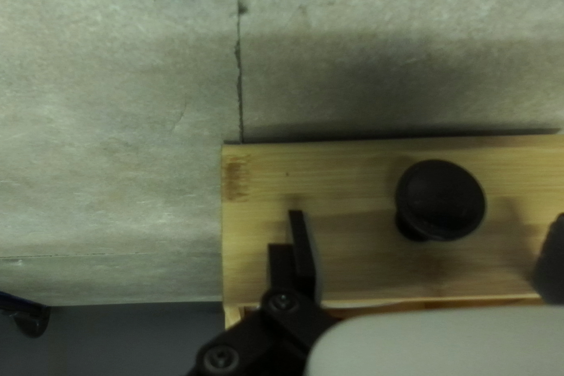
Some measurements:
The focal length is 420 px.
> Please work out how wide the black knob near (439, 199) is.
Approx. 33 millimeters
